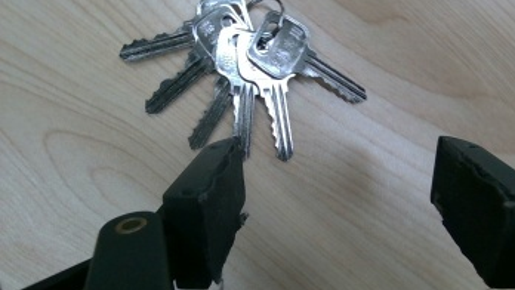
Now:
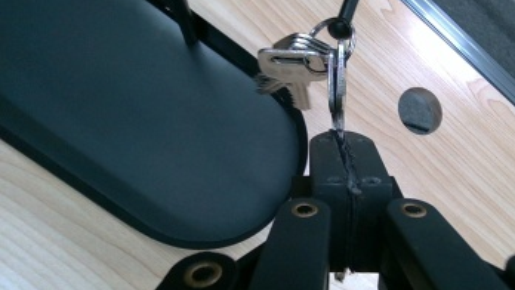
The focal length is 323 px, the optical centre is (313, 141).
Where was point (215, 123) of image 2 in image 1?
out of view
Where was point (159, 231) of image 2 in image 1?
out of view
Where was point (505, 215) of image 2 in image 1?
out of view
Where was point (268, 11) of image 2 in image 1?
out of view
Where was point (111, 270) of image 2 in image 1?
out of view
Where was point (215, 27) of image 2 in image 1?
out of view
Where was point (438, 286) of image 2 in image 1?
on the gripper
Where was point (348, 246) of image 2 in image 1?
on the gripper
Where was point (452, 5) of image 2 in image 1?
out of view
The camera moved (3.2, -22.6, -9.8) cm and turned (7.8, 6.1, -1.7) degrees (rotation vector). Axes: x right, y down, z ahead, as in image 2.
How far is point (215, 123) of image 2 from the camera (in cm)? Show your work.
In image 1: out of view, so can't triangulate
Depth by eye ≈ 26.7 cm
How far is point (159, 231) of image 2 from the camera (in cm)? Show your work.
In image 1: out of view, so can't triangulate
Depth by eye ≈ 24.4 cm
